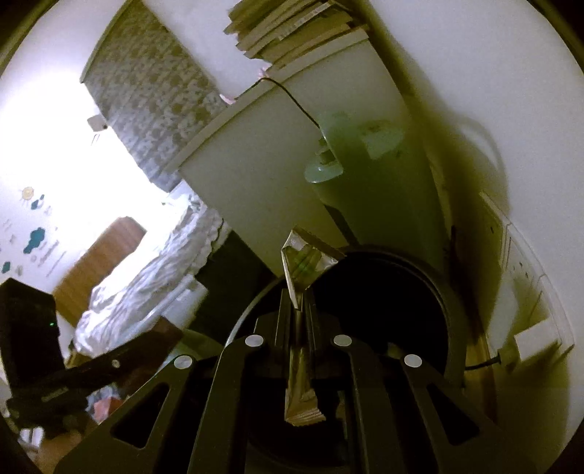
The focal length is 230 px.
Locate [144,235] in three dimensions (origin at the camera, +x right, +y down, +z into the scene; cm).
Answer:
(-193.7, -10.6, 249.9)

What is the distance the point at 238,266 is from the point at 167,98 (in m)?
1.669

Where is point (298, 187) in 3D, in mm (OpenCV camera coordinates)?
(12, -132, 524)

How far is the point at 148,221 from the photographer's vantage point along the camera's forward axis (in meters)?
2.473

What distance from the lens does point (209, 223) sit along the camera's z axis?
101.7 cm

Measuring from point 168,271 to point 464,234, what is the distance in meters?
0.976

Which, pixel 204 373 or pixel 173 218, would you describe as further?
pixel 173 218

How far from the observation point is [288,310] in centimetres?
10.4

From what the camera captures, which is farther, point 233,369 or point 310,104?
point 310,104

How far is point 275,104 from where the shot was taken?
40.2cm

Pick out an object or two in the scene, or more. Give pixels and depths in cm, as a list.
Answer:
- crumpled foil wrapper (303, 270): 12.1 cm

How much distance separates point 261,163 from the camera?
500mm

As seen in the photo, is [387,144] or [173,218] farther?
[173,218]

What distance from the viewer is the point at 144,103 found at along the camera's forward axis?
146.4 cm

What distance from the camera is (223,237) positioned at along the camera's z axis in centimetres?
99.4

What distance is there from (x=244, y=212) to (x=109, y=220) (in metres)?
2.755

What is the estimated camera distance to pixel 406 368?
0.205 feet

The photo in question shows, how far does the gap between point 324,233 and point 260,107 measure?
35.6cm
